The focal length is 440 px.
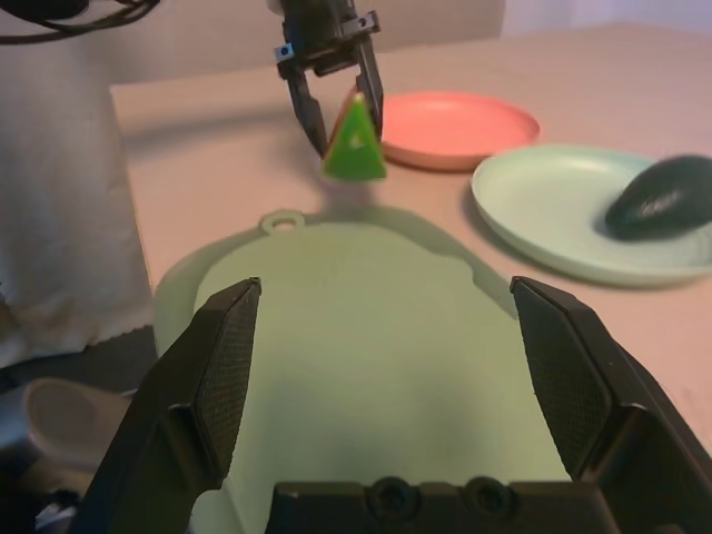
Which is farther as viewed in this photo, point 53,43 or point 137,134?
point 53,43

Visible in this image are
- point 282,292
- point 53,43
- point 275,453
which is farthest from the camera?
point 53,43

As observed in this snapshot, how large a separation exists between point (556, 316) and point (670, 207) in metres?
0.259

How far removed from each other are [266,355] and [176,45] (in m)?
0.841

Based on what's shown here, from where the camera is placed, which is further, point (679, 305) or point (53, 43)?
point (53, 43)

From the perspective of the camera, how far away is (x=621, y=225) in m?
0.311

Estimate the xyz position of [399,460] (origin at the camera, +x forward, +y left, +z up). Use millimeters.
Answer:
(193, -22, -85)

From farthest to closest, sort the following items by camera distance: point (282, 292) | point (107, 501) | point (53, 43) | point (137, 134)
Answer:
point (53, 43), point (137, 134), point (282, 292), point (107, 501)

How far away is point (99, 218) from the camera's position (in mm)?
975

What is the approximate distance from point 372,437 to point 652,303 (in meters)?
0.206

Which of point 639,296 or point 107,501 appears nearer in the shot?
point 107,501

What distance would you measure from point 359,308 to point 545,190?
0.714 ft

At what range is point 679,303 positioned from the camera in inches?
10.89

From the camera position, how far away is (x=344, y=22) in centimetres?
31.1

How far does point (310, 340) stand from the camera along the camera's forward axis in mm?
242

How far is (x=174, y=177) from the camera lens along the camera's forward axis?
1.285ft

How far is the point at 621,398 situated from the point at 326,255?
227 millimetres

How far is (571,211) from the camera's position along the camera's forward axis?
0.355m

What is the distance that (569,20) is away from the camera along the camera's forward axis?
0.910 metres

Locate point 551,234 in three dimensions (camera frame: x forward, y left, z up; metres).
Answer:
(0.326, -0.150, 0.024)

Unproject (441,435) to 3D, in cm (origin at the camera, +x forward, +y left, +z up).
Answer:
(20.3, -4.2, -7.8)

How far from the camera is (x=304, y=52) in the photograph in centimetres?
32.3

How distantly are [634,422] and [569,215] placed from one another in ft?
1.018
